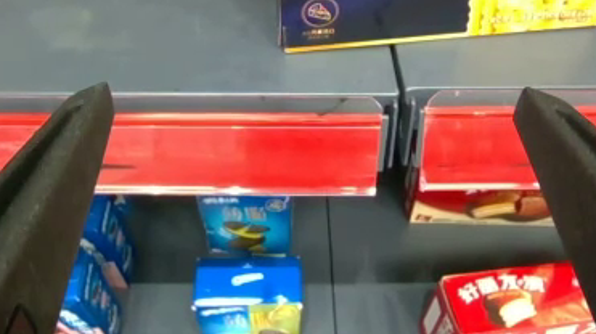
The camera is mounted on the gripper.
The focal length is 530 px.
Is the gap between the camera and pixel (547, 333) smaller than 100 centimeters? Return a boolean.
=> True
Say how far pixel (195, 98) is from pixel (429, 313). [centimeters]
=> 39.9
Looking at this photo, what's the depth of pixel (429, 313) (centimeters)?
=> 54.7
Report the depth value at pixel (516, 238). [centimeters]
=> 64.2
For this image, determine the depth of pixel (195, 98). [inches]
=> 9.3
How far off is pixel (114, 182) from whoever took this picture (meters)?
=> 0.247
